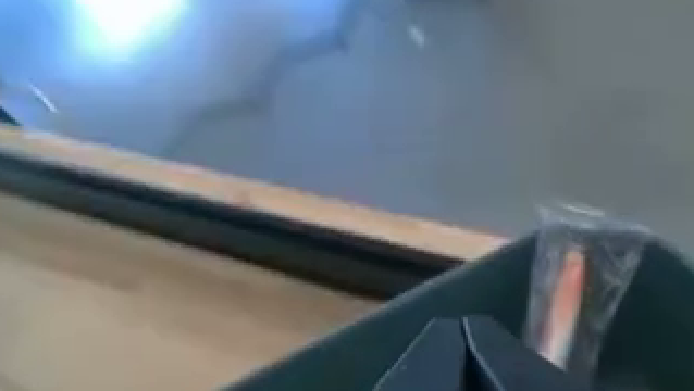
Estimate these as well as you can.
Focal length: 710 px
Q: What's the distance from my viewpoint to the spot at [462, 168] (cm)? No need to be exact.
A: Looks like 142 cm.
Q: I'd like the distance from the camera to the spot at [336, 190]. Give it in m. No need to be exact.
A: I'd say 1.49 m.
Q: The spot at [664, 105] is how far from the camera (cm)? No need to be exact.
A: Close to 136 cm.
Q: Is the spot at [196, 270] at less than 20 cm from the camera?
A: No
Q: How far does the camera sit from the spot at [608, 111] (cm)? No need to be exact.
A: Around 139 cm.
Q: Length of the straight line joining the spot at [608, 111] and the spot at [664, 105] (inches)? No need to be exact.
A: ~4 in
